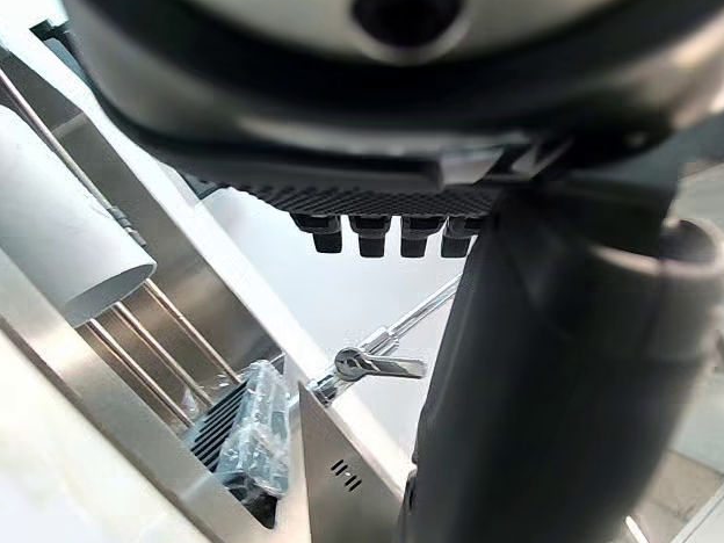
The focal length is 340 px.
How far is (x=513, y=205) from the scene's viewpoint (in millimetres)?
51

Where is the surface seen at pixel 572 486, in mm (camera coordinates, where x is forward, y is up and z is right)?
(51, -33, 32)

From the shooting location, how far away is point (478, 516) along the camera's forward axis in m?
0.057

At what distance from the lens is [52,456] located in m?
0.084

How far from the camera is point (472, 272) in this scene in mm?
60

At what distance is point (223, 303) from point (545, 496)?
1.470ft

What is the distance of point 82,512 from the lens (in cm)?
8.4

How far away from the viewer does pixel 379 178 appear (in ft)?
0.172

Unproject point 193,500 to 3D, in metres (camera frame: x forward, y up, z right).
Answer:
(0.105, -0.069, -0.051)

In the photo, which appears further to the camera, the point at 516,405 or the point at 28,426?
the point at 28,426

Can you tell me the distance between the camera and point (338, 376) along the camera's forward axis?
0.449 m

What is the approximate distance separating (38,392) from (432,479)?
9.5cm

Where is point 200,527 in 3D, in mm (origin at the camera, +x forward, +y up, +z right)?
(108, -80, -51)

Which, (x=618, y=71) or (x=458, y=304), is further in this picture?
(x=458, y=304)

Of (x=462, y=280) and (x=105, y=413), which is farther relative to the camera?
(x=105, y=413)

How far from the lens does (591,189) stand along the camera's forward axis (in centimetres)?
4.6

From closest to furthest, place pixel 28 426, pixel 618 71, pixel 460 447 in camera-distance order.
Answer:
pixel 618 71 < pixel 460 447 < pixel 28 426

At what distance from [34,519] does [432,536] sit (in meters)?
0.092

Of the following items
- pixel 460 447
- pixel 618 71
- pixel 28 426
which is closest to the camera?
pixel 618 71

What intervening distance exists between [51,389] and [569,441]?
11.5 cm

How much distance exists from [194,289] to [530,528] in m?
0.447

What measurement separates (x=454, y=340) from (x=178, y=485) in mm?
94

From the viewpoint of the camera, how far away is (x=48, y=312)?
14.2 cm
